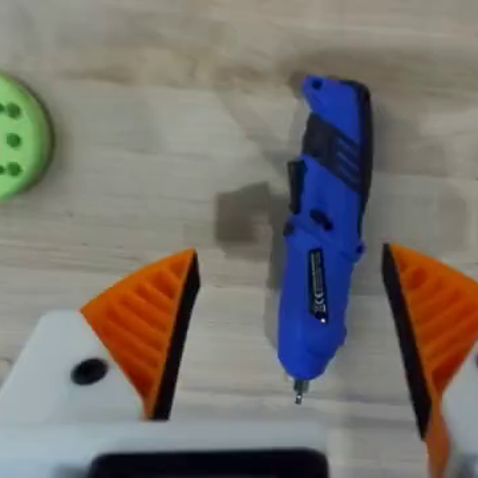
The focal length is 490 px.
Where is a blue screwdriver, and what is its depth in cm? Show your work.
Pixel: (329, 173)
Endpoints: (316, 376), (335, 80)
Size in pixels = sqrt((335 - 316)**2 + (376 - 80)**2) = 297 px
True size ~ 19.3 cm
Depth = focal length * true size / size in pixels = 490 * 19.3 / 297 = 31.8 cm
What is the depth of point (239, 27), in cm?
32.2
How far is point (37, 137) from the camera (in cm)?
31.5
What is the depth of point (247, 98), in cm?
33.0
